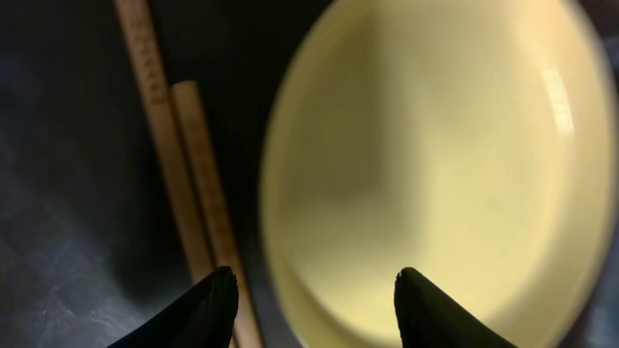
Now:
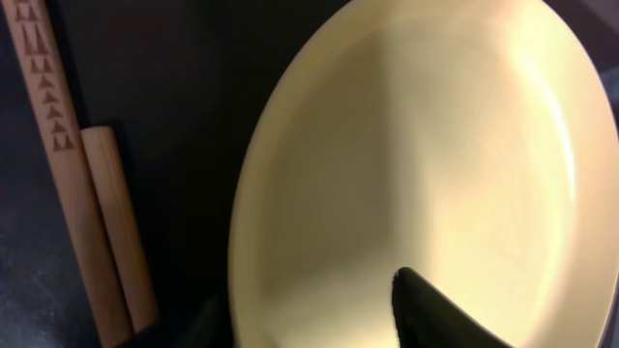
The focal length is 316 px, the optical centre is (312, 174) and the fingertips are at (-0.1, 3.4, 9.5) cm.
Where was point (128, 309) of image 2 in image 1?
[207, 231]
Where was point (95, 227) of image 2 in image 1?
[180, 166]
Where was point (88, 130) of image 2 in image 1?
[177, 85]
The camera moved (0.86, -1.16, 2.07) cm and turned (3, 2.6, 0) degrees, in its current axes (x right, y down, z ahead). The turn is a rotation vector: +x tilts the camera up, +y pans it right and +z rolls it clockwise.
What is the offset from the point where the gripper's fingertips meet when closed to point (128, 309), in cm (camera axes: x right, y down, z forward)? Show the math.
Same point in image 1: (207, 231)
Lens distortion: small
Corrected for the turn = (207, 231) rotated by (-3, -2.6, 0) degrees = (190, 249)
Shift in x = 190 - 128 = 62 px
Pixels from centre = 190 - 312 = -122 px
Depth = (focal length * move right - pixels from centre * move ahead) / shift = (316 * 0.86 - (-122) * 2.07) / 62 = (271.76 - (-252.54)) / 62 = 524.3 / 62 = 8.5 cm
Right of the camera = (x - centre x) * depth / focal length = (128 - 312) * 8.5 / 316 = -4.9 cm
Down from the camera = (y - centre y) * depth / focal length = (309 - 174) * 8.5 / 316 = 3.6 cm
From the fingertips = (right, down, depth) - fingertips = (-4.9, 3.6, 8.5) - (-0.1, 3.4, 9.5) = (-4.8, 0.2, -1.0) cm
Between the fingers? maybe
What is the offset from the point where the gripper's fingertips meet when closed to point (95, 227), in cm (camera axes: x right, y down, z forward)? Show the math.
Same point in image 1: (180, 166)
Lens distortion: small
Corrected for the turn = (180, 166) rotated by (-3, -2.6, 0) degrees = (163, 183)
Shift in x = 163 - 95 = 68 px
Pixels from centre = 163 - 312 = -149 px
Depth = (focal length * move right - pixels from centre * move ahead) / shift = (316 * 0.86 - (-149) * 2.07) / 68 = (271.76 - (-308.43)) / 68 = 580.19 / 68 = 8.5 cm
Right of the camera = (x - centre x) * depth / focal length = (95 - 312) * 8.5 / 316 = -5.8 cm
Down from the camera = (y - centre y) * depth / focal length = (227 - 174) * 8.5 / 316 = 1.4 cm
From the fingertips = (right, down, depth) - fingertips = (-5.8, 1.4, 8.5) - (-0.1, 3.4, 9.5) = (-5.7, -2.0, -1.0) cm
Between the fingers? no
